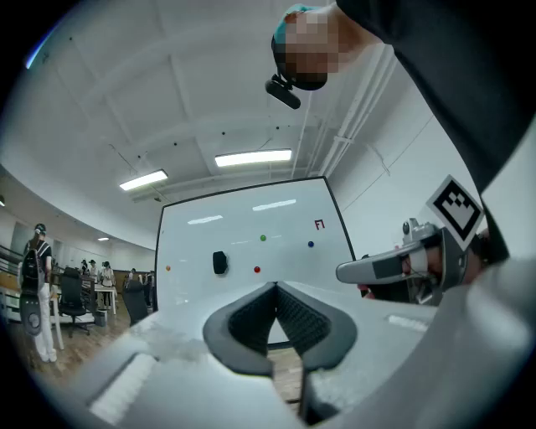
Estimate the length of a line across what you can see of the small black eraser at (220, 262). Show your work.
Actual size ≈ 11.5 cm
Edges: (220, 251), (220, 274)
Size in pixels = 274 - 251 = 23 px
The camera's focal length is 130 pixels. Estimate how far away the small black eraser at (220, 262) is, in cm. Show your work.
Depth = focal length · actual size / size in pixels = 130 · 11.5 / 23 = 65.0 cm
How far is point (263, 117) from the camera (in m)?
2.025
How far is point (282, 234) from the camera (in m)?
0.664
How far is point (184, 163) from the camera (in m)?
2.648
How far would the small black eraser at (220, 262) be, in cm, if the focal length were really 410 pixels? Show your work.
Depth = focal length · actual size / size in pixels = 410 · 11.5 / 23 = 205.0 cm
